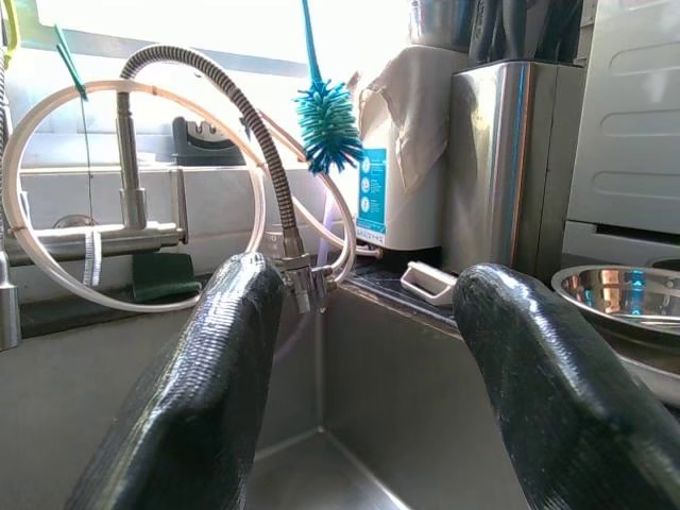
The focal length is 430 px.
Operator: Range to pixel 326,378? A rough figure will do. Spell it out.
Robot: fifty-six centimetres
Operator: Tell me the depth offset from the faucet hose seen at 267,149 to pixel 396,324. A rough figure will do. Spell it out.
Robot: six centimetres
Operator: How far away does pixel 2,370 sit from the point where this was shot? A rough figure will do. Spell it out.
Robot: thirty-seven centimetres
